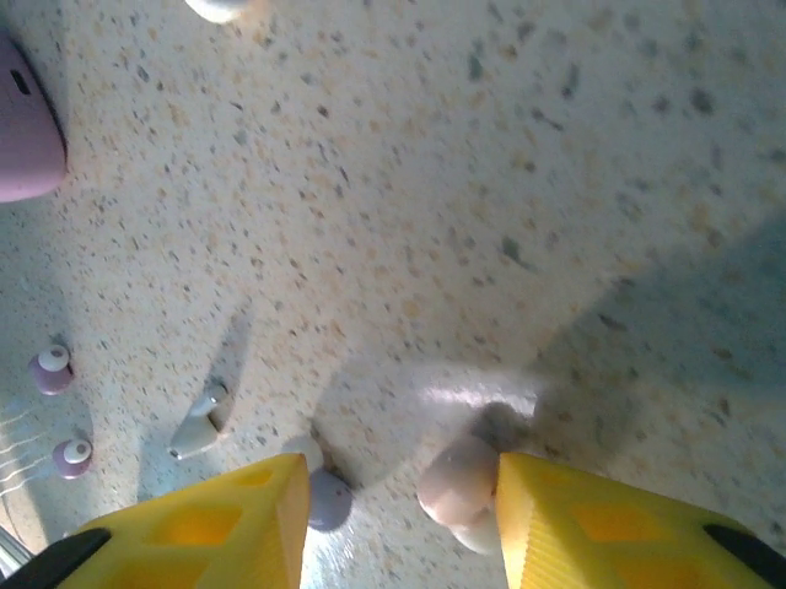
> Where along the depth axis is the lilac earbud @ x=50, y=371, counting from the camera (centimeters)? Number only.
22.8
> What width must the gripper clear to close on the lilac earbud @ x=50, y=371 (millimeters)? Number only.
17
